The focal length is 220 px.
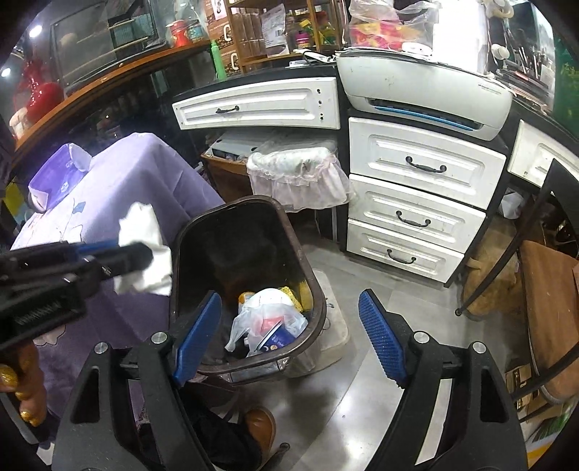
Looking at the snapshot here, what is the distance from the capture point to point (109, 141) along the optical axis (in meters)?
1.515

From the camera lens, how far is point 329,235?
3.247ft

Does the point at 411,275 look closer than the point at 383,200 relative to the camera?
No

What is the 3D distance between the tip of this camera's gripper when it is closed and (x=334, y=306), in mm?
472

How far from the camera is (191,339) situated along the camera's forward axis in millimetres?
75

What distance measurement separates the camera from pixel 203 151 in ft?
3.590

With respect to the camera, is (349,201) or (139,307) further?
(349,201)

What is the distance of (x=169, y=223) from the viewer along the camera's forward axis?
0.350 metres

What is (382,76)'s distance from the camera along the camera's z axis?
0.350 meters

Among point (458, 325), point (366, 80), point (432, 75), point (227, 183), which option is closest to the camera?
point (432, 75)

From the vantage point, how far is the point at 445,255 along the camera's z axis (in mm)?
600

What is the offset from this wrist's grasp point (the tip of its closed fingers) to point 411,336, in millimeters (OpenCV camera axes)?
(47, 4, -58)

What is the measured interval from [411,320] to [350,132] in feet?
2.195

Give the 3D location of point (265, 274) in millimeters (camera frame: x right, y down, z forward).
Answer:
(-62, 103, 564)

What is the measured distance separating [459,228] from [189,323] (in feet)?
2.271

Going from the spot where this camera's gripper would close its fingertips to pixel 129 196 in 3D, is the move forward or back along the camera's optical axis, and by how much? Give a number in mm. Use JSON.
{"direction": "forward", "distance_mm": 90}

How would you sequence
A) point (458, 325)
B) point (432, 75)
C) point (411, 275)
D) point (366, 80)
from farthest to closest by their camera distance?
point (411, 275) > point (458, 325) > point (366, 80) > point (432, 75)

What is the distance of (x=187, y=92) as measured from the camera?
2.388ft

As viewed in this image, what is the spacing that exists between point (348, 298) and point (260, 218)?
1.769 ft

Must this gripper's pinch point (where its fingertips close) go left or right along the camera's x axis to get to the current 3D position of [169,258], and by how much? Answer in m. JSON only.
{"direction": "left", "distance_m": 0.080}

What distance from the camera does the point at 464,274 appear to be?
674mm

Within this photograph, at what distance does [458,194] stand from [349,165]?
32.9cm

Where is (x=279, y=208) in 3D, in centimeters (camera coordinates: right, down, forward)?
(-1.8, -4.4, 37.9)

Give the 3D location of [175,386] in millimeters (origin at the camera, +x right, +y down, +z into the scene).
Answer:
(-38, 51, 55)

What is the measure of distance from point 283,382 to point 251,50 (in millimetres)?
1342

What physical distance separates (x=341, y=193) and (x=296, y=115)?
26.7 centimetres

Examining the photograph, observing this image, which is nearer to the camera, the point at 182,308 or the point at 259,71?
the point at 182,308
